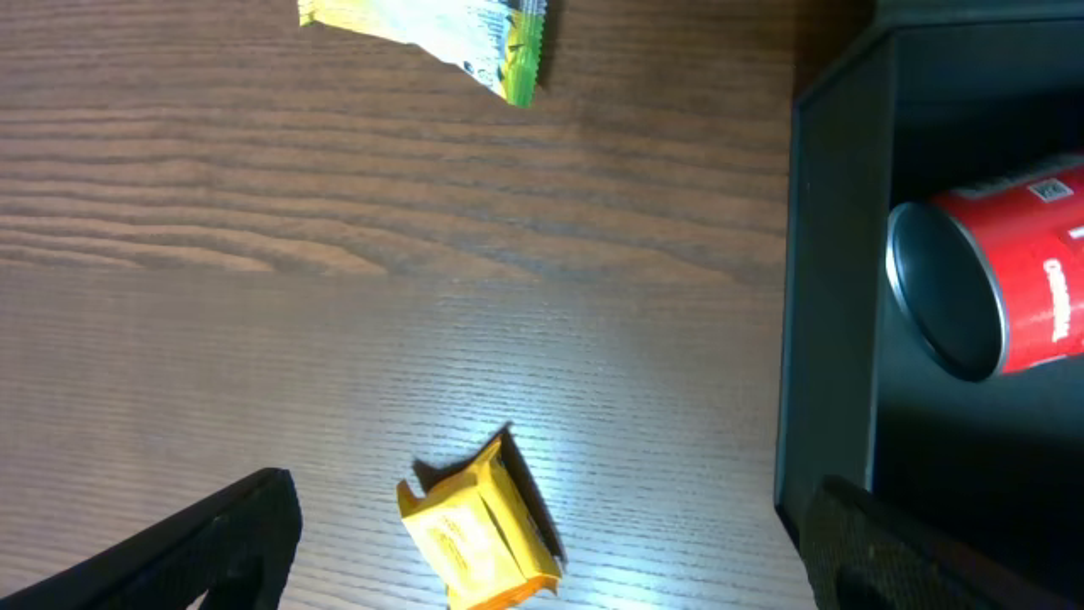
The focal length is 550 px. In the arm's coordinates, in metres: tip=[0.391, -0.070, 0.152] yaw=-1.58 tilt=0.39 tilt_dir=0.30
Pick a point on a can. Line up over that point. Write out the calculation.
Can: pixel (984, 261)
Spot straight below the gripper: (588, 348)
Offset right in the image ~ 0.124 m
Offset up in the image ~ 0.041 m
Image right, in the arm's axes = (cos(yaw), sin(yaw)) = (cos(-1.58), sin(-1.58)) = (-0.009, -1.000)
Image up, in the arm's axes = (-sin(yaw), cos(yaw)) = (1.000, -0.009)
Move = offset right * image right + offset up * image up = 0.124 * (-0.009, -1.000) + 0.041 * (1.000, -0.009) = (0.040, -0.124) m
Goal = tip + move = (0.391, -0.070) + (0.040, -0.124) = (0.431, -0.194) m
Length of the move = sqrt(0.040**2 + (-0.124)**2) = 0.130 m
Lined up before moving (within 0.02 m)? 0.130 >= 0.02, so no
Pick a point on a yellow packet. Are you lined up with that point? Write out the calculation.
Yellow packet: pixel (468, 524)
Spot straight below the gripper: (588, 348)
Offset right in the image ~ -0.051 m
Offset up in the image ~ -0.077 m
Image right, in the arm's axes = (cos(yaw), sin(yaw)) = (cos(-1.58), sin(-1.58)) = (-0.009, -1.000)
Image up, in the arm's axes = (-sin(yaw), cos(yaw)) = (1.000, -0.009)
Move = offset right * image right + offset up * image up = -0.051 * (-0.009, -1.000) + (-0.077) * (1.000, -0.009) = (-0.077, 0.052) m
Goal = tip + move = (0.391, -0.070) + (-0.077, 0.052) = (0.314, -0.018) m
Length of the move = sqrt((-0.077)**2 + 0.052**2) = 0.093 m
Lined up (within 0.02 m)? 0.093 >= 0.02, so no
